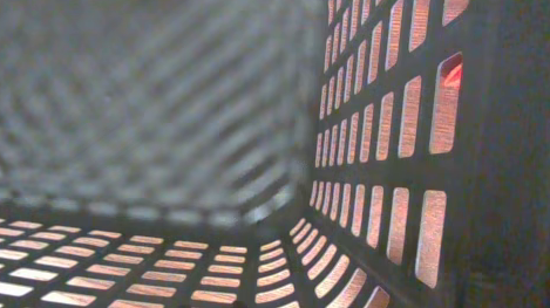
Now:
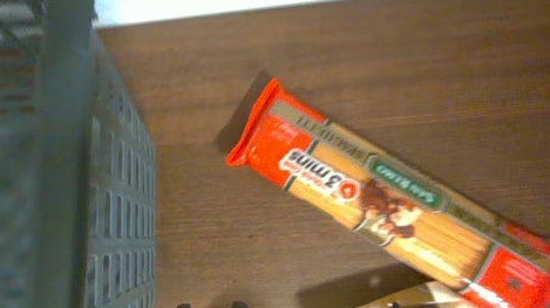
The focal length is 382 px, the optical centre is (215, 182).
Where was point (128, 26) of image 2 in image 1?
out of view
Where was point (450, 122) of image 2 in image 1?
out of view
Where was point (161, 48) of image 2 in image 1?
out of view
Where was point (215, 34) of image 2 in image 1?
out of view
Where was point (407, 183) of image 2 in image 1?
out of view
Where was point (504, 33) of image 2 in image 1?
out of view
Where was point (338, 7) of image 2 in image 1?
out of view
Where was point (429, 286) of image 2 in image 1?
out of view
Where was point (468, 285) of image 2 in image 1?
out of view
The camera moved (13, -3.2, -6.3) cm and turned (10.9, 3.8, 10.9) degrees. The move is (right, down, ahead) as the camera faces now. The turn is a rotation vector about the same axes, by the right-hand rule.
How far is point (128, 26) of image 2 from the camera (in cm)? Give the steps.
Same point in image 1: out of view, so can't triangulate
Depth by eye ~ 44.2 cm
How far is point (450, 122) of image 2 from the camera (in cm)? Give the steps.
Same point in image 1: out of view, so can't triangulate
Depth by eye ~ 38.5 cm
